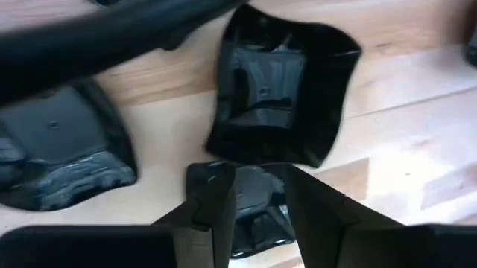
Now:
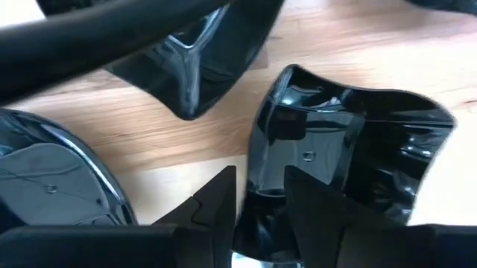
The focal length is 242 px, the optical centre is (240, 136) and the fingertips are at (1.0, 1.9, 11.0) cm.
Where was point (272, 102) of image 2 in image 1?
[231, 44]
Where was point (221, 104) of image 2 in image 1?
[191, 48]
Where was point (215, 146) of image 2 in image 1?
[189, 83]
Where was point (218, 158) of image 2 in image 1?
[192, 94]
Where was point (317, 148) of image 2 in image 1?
[271, 83]
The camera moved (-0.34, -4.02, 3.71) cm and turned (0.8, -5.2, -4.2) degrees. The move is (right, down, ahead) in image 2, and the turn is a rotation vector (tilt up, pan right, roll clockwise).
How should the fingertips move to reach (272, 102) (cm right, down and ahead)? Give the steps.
Match in image 1: (231, 44)
Lens distortion: small
With the camera's turn undone = (231, 44) rotated by (-0.8, 5.2, 4.2) degrees = (260, 48)
Shift in y = 48 - 102 = -54 px
Pixels from centre = 48 - 136 = -88 px
Depth = (focal length * move down - pixels from centre * move ahead) / shift = (242 * (-4.02) - (-88) * 3.71) / (-54) = (-972.84 - (-326.48)) / (-54) = -646.36 / (-54) = 12.0 cm
Right of the camera = (x - centre x) * depth / focal length = (272 - 240) * 12.0 / 242 = 1.6 cm
Down from the camera = (y - centre y) * depth / focal length = (102 - 136) * 12.0 / 242 = -1.7 cm
Offset = (right, down, depth) - fingertips = (1.6, -1.7, 12.0) - (1.0, 1.9, 11.0) = (0.6, -3.6, 1.0) cm
Between the fingers? no
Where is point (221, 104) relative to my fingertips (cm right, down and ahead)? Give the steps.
Match in image 1: (191, 48)
Lens distortion: small
With the camera's turn undone = (191, 48) rotated by (-0.8, 5.2, 4.2) degrees = (220, 50)
Shift in y = 50 - 104 = -54 px
Pixels from centre = 50 - 136 = -86 px
Depth = (focal length * move down - pixels from centre * move ahead) / shift = (242 * (-4.02) - (-86) * 3.71) / (-54) = (-972.84 - (-319.06)) / (-54) = -653.78 / (-54) = 12.1 cm
Right of the camera = (x - centre x) * depth / focal length = (221 - 240) * 12.1 / 242 = -1.0 cm
Down from the camera = (y - centre y) * depth / focal length = (104 - 136) * 12.1 / 242 = -1.6 cm
Offset = (right, down, depth) - fingertips = (-1.0, -1.6, 12.1) - (1.0, 1.9, 11.0) = (-2.0, -3.5, 1.1) cm
Between the fingers? no
